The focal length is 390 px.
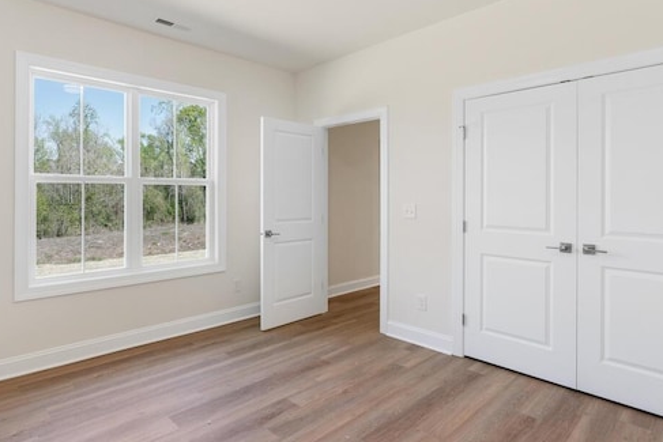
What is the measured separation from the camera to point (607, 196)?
2.52m

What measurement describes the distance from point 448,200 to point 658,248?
4.35ft

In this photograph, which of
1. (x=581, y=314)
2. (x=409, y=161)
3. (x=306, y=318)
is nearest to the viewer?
(x=581, y=314)

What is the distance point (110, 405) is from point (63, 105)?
2275mm

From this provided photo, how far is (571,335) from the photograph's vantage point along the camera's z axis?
2717 mm

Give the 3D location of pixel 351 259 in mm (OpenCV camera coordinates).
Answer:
(272, 514, 5427)

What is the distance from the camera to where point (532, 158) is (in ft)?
9.22

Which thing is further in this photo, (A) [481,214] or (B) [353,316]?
(B) [353,316]

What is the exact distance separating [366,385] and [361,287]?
2.85 metres

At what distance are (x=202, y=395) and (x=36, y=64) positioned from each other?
266cm

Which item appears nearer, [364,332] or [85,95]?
[85,95]

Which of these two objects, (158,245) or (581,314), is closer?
(581,314)

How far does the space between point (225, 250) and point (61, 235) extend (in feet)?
4.73

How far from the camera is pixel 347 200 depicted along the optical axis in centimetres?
537

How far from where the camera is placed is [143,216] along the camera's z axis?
3.44 meters

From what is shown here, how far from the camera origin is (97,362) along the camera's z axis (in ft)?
9.87

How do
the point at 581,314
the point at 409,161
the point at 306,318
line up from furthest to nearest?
the point at 306,318 > the point at 409,161 > the point at 581,314

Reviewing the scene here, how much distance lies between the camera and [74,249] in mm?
3065

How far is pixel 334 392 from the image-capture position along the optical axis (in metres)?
2.61

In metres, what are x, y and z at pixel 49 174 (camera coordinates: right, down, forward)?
(-2.18, -0.36, 2.90)

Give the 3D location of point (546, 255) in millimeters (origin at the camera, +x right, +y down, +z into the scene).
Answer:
(1482, 228, 2799)

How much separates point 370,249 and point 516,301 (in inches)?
113

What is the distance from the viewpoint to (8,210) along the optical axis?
2679 mm
